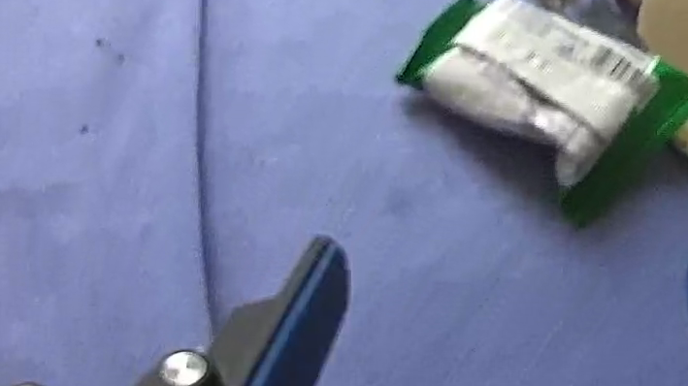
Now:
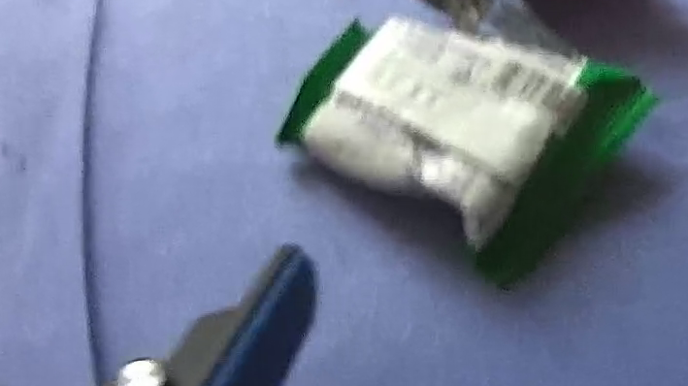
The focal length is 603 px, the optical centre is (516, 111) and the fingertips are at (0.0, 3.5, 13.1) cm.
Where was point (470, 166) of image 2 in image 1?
[575, 120]
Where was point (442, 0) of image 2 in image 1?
out of view
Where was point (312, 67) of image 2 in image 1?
[433, 21]
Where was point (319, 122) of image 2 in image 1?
[441, 67]
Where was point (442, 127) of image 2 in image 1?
[552, 87]
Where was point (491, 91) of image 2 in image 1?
[589, 67]
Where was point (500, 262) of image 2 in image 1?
[579, 205]
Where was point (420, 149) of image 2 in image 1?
[534, 101]
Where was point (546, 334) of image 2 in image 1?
[609, 269]
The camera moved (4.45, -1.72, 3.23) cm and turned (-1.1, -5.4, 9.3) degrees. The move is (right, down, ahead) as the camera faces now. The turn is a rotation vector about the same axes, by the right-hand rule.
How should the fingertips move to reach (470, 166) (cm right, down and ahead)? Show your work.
In image 1: (575, 120)
Lens distortion: small
Without the rotation = (575, 120) rotated by (1.1, 5.4, -9.3) degrees = (633, 94)
Parallax in x = 633 - 470 = 163 px
Pixels from centre = 633 - 516 = 117 px
Depth = (focal length * move right - pixels from centre * move ahead) / parallax = (603 * 4.45 - 117 * 3.23) / 163 = (2683.35 - 377.91) / 163 = 2305.44 / 163 = 14.1 cm
Right of the camera = (x - centre x) * depth / focal length = (470 - 516) * 14.1 / 603 = -1.1 cm
Down from the camera = (y - centre y) * depth / focal length = (166 - 111) * 14.1 / 603 = 1.3 cm
Offset = (right, down, depth) - fingertips = (-1.1, 1.3, 14.1) - (0.0, 3.5, 13.1) = (-1.1, -2.2, 1.0) cm
Between the fingers? no
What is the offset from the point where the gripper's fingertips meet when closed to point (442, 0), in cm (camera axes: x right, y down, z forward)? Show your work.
In image 1: out of view, so can't triangulate
Depth ~ 18.0 cm
Right of the camera = (x - centre x) * depth / focal length = (442 - 516) * 18.0 / 603 = -2.2 cm
Down from the camera = (y - centre y) * depth / focal length = (0 - 111) * 18.0 / 603 = -3.3 cm
Offset = (right, down, depth) - fingertips = (-2.2, -3.3, 18.0) - (0.0, 3.5, 13.1) = (-2.2, -6.8, 4.9) cm
Between the fingers? no
